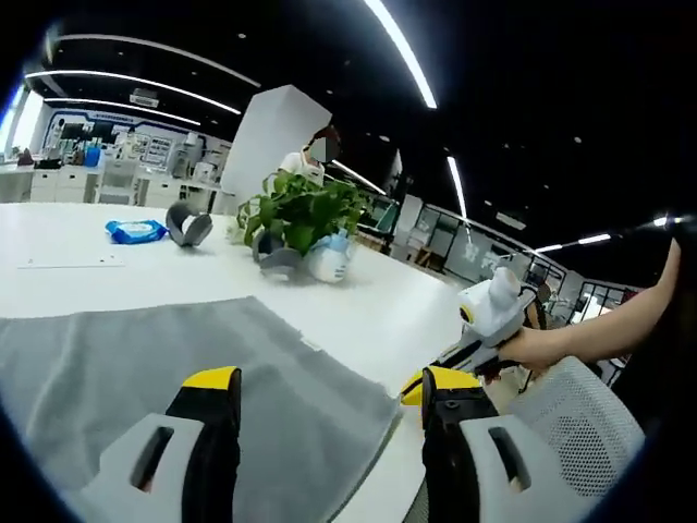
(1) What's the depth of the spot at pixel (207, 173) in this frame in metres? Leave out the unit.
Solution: 2.97
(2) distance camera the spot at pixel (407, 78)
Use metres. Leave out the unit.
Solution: 2.05
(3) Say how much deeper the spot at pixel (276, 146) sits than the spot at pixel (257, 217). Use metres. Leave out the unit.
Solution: 2.34
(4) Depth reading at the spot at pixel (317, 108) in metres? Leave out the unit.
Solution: 3.17
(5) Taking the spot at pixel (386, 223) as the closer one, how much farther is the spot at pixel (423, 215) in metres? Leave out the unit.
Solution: 3.78
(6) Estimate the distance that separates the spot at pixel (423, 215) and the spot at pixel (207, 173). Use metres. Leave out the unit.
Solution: 5.08
